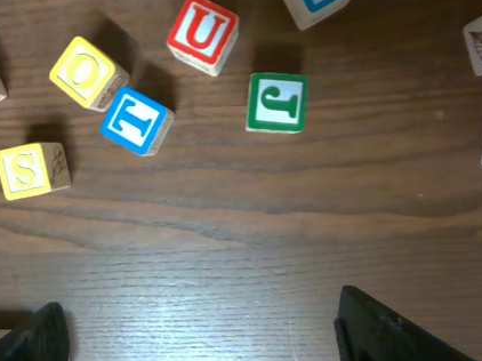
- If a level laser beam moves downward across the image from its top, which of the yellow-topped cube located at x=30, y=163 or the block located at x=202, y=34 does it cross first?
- The block
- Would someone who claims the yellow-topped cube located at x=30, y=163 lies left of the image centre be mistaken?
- No
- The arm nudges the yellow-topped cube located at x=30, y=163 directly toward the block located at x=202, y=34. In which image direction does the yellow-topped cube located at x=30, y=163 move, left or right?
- Right
